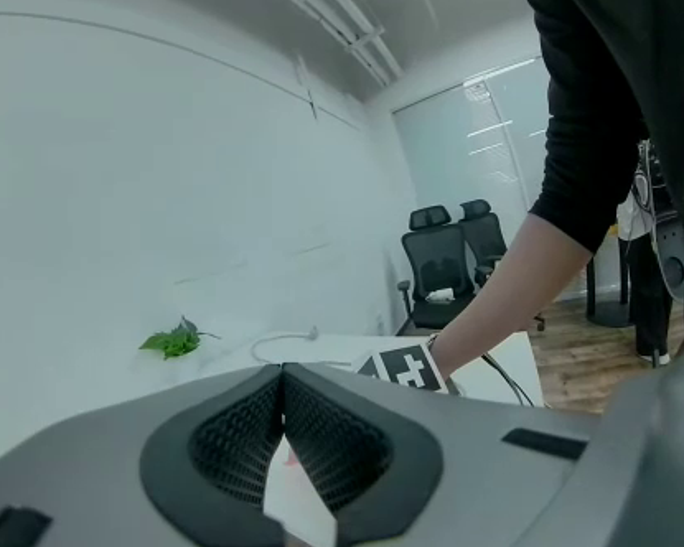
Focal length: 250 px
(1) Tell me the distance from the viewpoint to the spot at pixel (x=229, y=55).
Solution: about 98.8 cm
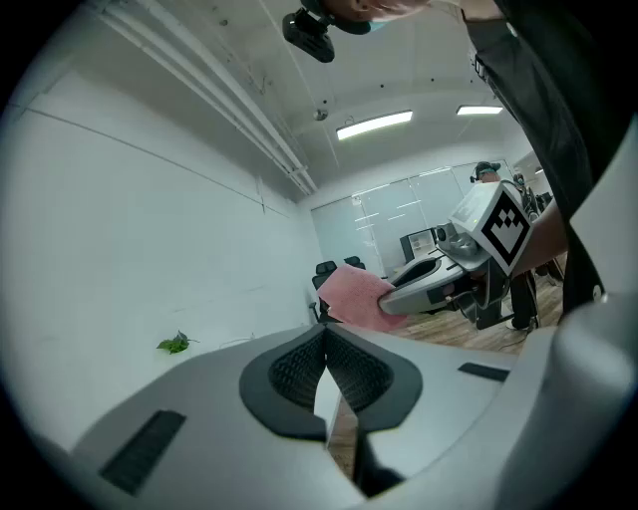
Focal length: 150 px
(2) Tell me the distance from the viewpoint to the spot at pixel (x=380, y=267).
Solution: about 277.4 cm
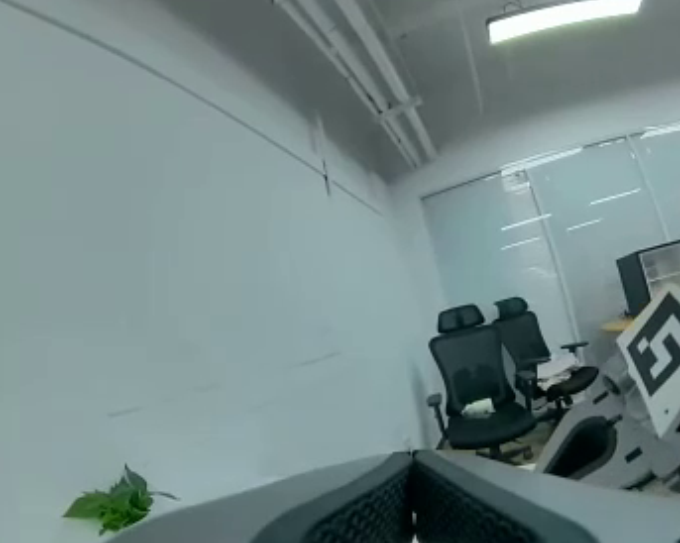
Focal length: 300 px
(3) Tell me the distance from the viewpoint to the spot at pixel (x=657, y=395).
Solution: about 9.5 cm
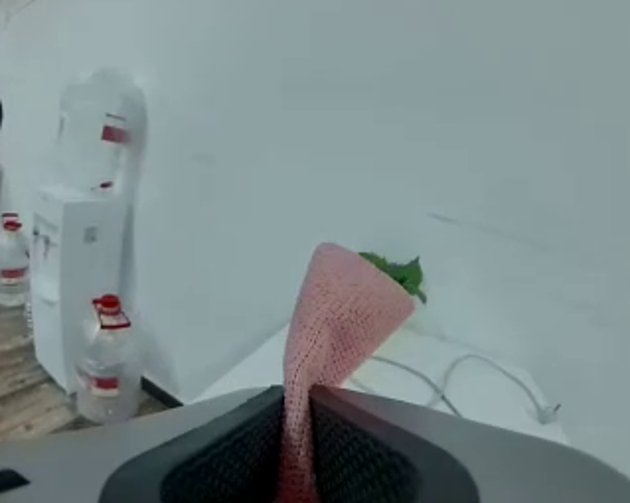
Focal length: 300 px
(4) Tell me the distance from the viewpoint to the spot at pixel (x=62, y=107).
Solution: about 82.6 cm
